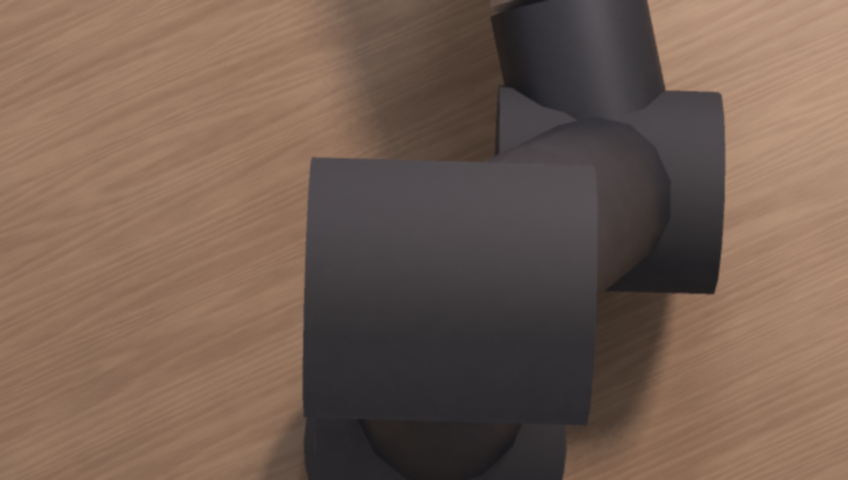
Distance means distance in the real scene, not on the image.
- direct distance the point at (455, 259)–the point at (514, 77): 1 foot
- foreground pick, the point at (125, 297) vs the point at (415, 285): the point at (415, 285)
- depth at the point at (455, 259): 3 feet
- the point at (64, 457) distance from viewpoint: 4 feet
